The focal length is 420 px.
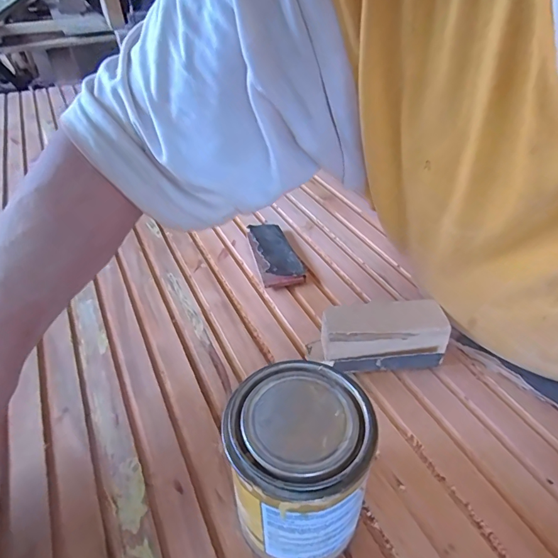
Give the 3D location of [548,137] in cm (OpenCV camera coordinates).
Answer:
(12.0, -6.3, 18.9)

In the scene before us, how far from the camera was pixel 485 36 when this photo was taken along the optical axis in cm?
18.4

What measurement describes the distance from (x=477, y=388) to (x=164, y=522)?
0.908 feet

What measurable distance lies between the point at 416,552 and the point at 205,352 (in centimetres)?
23.4

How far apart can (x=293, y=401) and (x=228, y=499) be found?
115 millimetres

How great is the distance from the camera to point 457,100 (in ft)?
0.697

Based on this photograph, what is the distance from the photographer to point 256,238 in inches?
20.40

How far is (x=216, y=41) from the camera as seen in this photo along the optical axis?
24.3 cm

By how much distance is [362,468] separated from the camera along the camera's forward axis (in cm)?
21.2

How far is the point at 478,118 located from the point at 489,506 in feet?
0.848

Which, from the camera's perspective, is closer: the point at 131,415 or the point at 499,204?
the point at 499,204

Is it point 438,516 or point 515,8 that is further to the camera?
point 438,516

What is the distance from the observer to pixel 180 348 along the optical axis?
0.414m

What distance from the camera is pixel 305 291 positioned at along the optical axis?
18.62 inches

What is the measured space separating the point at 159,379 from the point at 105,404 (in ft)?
0.159

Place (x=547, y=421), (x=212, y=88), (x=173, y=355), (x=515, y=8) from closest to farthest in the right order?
(x=515, y=8) → (x=212, y=88) → (x=547, y=421) → (x=173, y=355)

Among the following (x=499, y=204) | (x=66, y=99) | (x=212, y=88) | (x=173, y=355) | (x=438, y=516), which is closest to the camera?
(x=499, y=204)

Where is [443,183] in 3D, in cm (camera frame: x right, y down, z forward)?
(10.1, -5.9, 26.0)

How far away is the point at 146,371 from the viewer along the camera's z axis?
15.55 inches

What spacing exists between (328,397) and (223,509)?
5.02 inches

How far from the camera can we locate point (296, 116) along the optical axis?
0.273m

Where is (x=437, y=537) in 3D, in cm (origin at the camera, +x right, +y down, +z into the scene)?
(10.7, 17.4, 28.4)

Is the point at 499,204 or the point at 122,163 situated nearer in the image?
the point at 499,204
